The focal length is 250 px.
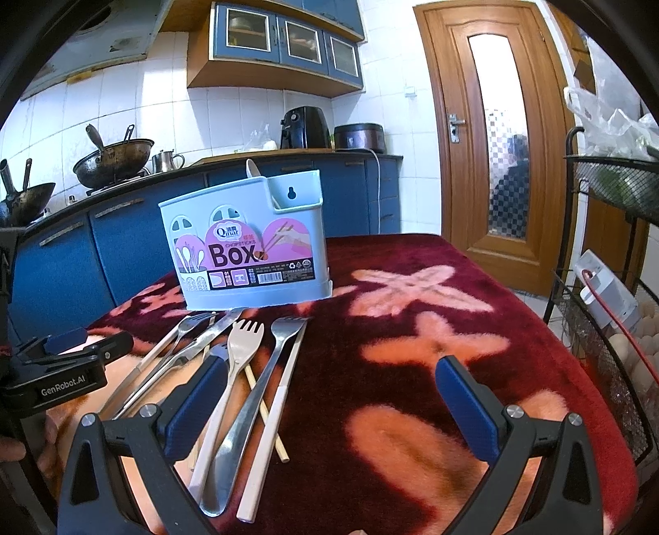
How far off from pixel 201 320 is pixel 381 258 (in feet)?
0.88

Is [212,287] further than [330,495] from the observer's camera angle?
Yes

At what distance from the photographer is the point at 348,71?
47.13 inches

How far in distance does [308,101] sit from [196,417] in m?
1.87

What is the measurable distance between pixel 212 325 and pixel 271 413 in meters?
0.13

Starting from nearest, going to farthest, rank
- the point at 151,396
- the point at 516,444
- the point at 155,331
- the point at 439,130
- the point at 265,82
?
the point at 516,444 → the point at 151,396 → the point at 155,331 → the point at 265,82 → the point at 439,130

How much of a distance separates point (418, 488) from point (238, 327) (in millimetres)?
176

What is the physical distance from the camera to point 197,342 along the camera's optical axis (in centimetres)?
19.7

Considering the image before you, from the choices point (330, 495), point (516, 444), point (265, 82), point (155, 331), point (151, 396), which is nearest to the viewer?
point (516, 444)

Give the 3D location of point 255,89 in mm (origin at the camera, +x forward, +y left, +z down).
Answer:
(1107, 440, -1156)

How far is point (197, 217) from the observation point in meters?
0.24

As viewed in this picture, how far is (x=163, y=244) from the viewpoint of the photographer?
0.60 m

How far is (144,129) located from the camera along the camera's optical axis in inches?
30.06

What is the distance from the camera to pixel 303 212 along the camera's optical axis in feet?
0.79

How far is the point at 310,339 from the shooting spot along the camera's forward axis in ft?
0.66

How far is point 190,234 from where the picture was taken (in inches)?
9.67

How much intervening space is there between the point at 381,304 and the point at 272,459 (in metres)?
0.17

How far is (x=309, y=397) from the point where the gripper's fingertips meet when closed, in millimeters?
38

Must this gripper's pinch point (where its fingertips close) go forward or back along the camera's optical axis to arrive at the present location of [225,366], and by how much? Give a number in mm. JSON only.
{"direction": "back", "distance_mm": 27}

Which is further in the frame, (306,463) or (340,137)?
(340,137)

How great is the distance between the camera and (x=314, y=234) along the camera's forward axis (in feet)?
0.83

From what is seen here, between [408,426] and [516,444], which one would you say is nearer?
[516,444]

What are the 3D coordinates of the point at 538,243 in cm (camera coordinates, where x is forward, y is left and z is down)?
(106.3, -118.7, -23.9)

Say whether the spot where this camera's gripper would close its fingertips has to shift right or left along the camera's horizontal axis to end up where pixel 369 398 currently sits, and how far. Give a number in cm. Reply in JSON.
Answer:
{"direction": "right", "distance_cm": 2.2}

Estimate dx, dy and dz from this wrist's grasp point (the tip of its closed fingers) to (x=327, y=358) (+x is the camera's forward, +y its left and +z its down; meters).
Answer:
(0.048, 0.003, 0.016)

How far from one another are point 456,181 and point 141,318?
61.87 inches

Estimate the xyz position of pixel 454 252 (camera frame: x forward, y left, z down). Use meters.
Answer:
(0.381, -0.207, -0.056)
